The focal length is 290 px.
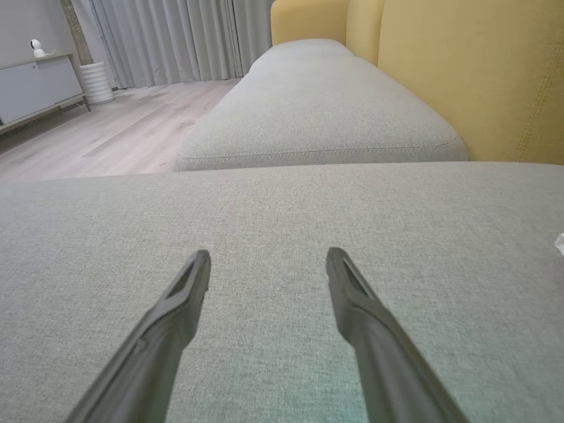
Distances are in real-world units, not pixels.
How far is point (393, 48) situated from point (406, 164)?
3.057 feet

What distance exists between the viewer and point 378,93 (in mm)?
701

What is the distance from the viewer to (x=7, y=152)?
1.794 metres

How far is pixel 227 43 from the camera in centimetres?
316.0

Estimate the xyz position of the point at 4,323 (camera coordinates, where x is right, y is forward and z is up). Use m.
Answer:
(-0.189, 0.176, -0.076)

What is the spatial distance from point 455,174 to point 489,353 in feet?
0.745

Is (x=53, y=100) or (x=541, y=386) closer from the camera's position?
(x=541, y=386)

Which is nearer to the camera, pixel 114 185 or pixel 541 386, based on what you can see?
pixel 541 386

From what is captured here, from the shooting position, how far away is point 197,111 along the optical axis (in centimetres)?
220.5

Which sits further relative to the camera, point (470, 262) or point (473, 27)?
point (473, 27)

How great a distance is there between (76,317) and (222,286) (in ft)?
0.321

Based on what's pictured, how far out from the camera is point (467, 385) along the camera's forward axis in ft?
0.438

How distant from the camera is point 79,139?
1.869 m

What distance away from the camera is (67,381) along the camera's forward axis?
142mm

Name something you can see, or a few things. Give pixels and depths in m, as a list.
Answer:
- yellow upholstered backrest (504,77): 0.479 m

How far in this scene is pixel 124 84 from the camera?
3.433m

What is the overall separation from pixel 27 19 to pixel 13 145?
1.166m

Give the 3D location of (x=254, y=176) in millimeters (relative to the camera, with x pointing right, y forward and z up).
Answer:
(-33, 350, 41)
